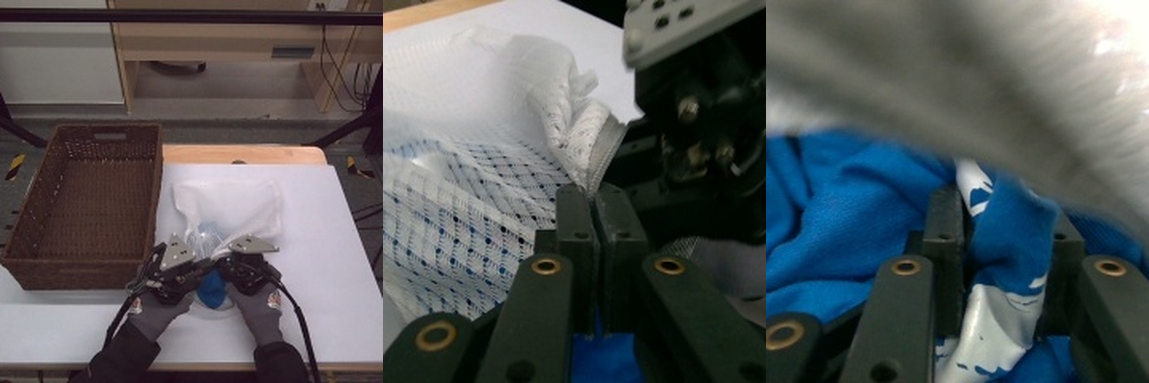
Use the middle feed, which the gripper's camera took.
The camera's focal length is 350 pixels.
Prompt: Is the point at x=456, y=224 nearer the camera than the point at x=687, y=216 is? True or false?
Response: False

Prompt: Which is closer to the camera if you compare the point at x=674, y=158 and the point at x=597, y=53?
Response: The point at x=674, y=158

Prompt: What's the as-the-crow-flies distance from the point at x=674, y=158 to the point at x=597, y=53, in cm? No need to be exact.
Response: 31 centimeters

